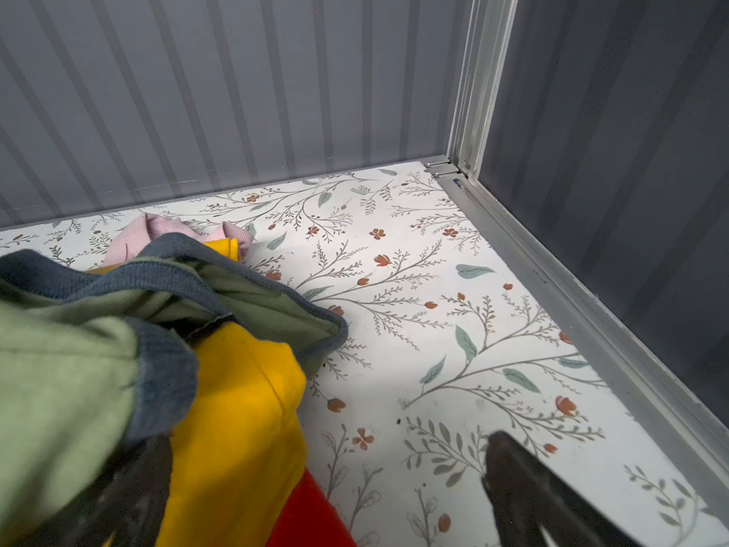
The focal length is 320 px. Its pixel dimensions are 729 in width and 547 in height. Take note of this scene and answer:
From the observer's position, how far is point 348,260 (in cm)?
31.0

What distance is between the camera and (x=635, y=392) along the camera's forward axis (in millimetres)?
243

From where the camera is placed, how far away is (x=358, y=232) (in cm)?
33.9

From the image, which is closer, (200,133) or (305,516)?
(305,516)

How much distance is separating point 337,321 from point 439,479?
0.11 metres

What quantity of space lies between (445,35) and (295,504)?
473 mm

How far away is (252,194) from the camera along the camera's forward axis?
399 millimetres

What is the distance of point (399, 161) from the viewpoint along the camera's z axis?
49.3cm

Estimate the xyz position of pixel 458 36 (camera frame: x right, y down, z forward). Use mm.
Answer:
(115, -277, 405)

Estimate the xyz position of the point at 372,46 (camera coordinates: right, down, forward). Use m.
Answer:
(0.008, -0.260, 0.384)

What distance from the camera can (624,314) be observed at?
31.2cm

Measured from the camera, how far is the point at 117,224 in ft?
1.17

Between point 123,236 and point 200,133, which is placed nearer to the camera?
point 123,236

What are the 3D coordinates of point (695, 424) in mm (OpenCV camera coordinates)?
(211, 91, 232)

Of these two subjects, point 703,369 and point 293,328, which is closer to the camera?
point 293,328

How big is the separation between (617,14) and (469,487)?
13.59 inches

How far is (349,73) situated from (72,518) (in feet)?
1.45

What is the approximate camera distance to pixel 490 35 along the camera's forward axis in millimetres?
396

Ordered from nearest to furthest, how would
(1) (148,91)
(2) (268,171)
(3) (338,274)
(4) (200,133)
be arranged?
(3) (338,274) → (1) (148,91) → (4) (200,133) → (2) (268,171)

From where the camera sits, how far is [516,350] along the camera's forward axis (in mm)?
241

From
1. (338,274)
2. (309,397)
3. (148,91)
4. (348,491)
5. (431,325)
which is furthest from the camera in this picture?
(148,91)

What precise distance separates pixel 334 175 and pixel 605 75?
283 millimetres

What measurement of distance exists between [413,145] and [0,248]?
21.58 inches
